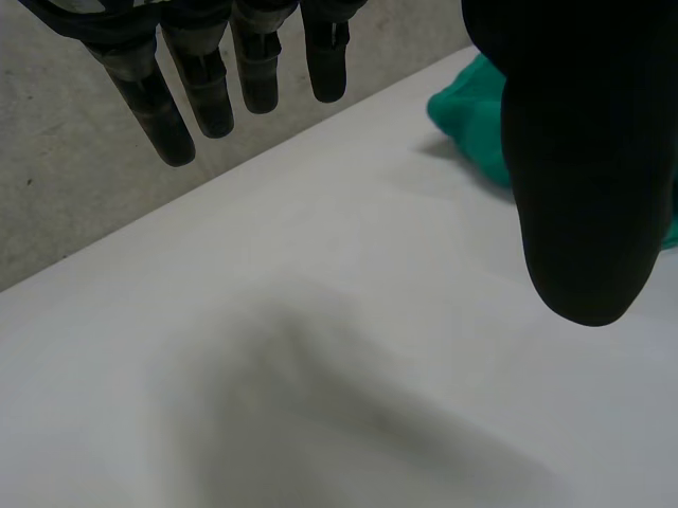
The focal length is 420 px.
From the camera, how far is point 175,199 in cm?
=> I'd estimate 58.4 centimeters.
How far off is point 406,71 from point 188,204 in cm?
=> My estimate is 53.4 centimeters.
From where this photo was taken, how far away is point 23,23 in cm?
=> Approximately 44.0 centimeters.
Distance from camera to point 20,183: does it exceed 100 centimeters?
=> no
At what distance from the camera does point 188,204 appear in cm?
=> Estimated at 54.4 centimeters.
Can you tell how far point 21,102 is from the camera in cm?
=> Looks like 45.9 centimeters.
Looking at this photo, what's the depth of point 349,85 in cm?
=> The camera is 74.6 centimeters from point 349,85.
